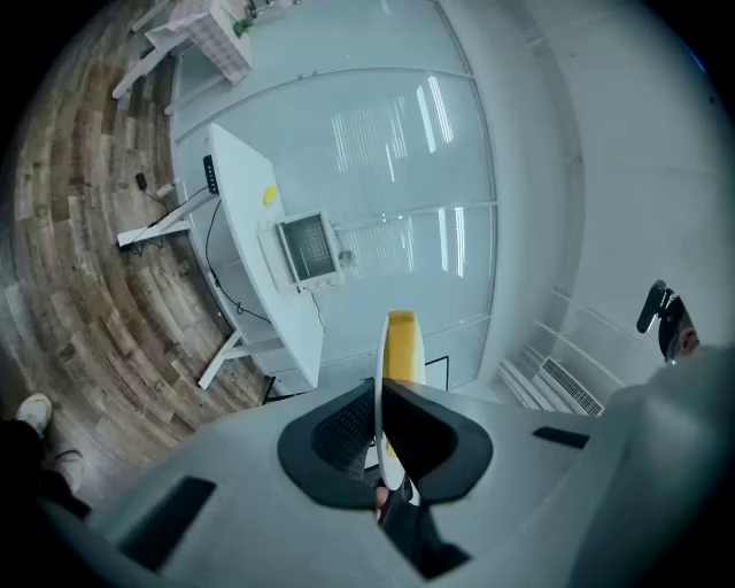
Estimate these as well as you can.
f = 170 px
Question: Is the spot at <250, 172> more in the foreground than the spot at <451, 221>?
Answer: yes

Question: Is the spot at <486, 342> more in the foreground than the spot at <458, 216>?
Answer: no

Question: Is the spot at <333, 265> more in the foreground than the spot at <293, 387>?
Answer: yes

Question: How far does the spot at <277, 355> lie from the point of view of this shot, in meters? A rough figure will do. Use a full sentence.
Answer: From the lens, the spot at <277, 355> is about 1.4 m away.

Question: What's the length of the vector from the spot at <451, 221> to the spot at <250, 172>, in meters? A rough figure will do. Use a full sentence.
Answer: The distance of the spot at <451, 221> from the spot at <250, 172> is about 1.3 m.

